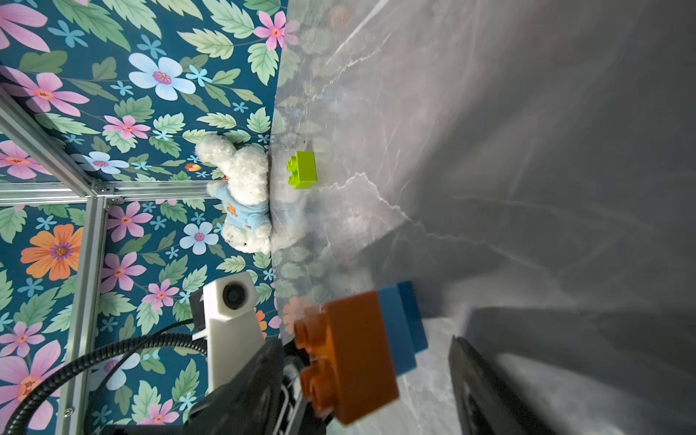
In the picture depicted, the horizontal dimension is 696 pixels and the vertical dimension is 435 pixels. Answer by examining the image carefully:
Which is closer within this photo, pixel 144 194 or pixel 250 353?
pixel 250 353

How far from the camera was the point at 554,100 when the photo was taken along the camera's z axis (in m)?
0.067

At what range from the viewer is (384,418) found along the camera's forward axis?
159 millimetres

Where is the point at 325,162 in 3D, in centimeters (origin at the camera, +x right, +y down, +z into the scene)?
(-3.1, -4.3, 22.6)

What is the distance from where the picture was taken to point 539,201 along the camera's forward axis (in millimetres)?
72

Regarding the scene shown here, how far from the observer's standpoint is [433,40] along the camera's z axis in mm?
105

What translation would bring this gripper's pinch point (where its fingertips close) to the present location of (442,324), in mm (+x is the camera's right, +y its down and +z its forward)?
(36, -4, 14)

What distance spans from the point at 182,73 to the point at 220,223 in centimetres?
41.3

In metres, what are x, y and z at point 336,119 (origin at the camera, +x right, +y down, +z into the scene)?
(-0.018, -0.070, 0.197)

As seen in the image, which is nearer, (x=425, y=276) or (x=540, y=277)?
(x=540, y=277)

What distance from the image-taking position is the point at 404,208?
128 millimetres

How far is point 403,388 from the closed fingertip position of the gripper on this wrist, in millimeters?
64

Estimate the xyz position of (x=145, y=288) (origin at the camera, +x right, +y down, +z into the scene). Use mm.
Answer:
(-531, 178, 602)

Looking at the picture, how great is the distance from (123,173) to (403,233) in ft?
2.503

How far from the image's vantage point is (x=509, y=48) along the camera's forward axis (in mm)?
77

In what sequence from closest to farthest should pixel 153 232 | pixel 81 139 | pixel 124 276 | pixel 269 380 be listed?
pixel 269 380 < pixel 81 139 < pixel 124 276 < pixel 153 232

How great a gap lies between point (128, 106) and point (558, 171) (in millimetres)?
626

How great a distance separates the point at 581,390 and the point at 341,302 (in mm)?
71

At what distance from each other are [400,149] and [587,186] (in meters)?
0.079

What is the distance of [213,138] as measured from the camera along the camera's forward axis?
20.97 inches

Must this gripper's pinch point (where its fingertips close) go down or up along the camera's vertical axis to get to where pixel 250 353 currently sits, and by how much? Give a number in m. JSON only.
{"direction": "down", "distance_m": 0.055}

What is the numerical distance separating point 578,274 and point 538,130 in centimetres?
3.9

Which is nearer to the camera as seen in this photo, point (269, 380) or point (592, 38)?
point (592, 38)

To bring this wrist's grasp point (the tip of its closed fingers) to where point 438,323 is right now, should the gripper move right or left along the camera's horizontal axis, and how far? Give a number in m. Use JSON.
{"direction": "right", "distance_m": 0.035}

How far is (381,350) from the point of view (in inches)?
3.45

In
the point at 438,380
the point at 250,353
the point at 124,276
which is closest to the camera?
the point at 438,380

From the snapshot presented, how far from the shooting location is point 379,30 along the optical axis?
139 mm
